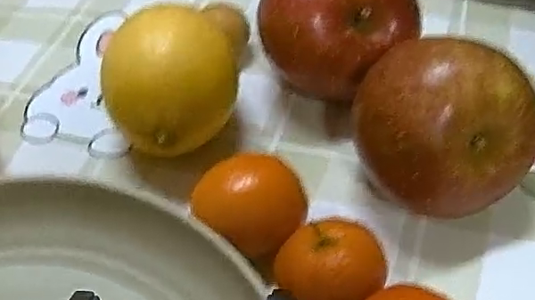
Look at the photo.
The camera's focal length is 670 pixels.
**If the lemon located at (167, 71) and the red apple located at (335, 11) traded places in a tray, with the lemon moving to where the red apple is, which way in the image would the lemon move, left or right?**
right

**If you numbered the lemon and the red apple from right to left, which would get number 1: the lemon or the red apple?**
the red apple

